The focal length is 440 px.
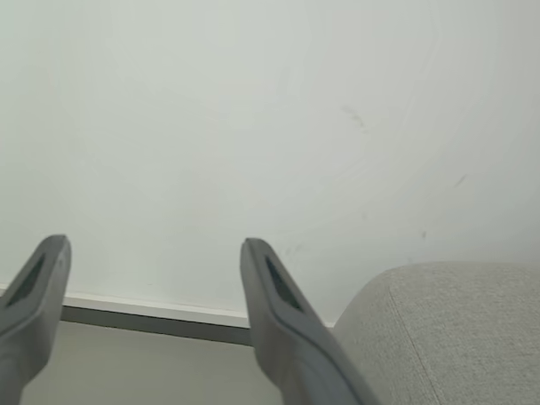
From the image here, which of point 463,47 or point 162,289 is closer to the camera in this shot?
point 463,47

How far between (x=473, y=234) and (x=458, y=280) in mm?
315

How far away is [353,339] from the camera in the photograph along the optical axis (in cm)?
44.7

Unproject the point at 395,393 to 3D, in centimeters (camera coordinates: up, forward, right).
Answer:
(-14.8, 36.0, 9.6)

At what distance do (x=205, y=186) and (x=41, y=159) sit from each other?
28.3 cm

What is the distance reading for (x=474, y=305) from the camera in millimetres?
407

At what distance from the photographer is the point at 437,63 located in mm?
636

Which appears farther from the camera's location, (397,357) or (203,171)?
(203,171)

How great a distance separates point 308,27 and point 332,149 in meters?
0.173

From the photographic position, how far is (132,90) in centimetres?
63.1

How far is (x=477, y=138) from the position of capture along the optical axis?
67.7 cm

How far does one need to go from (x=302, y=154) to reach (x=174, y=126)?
0.197 m

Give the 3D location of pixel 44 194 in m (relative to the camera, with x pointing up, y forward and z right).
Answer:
(0.016, 0.691, -0.389)

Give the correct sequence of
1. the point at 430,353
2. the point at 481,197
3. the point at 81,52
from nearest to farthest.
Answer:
the point at 430,353, the point at 81,52, the point at 481,197

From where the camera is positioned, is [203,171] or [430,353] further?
[203,171]

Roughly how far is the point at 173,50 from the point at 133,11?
0.077 m

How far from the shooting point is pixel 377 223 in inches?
28.59

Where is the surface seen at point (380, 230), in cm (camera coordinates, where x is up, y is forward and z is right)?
(-4.4, 73.1, 16.5)

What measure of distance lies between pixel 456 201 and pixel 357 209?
0.137m

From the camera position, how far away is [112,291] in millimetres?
772

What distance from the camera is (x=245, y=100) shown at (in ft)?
2.116

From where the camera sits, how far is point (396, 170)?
69.2cm

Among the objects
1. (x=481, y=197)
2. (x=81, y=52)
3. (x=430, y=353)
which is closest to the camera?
(x=430, y=353)
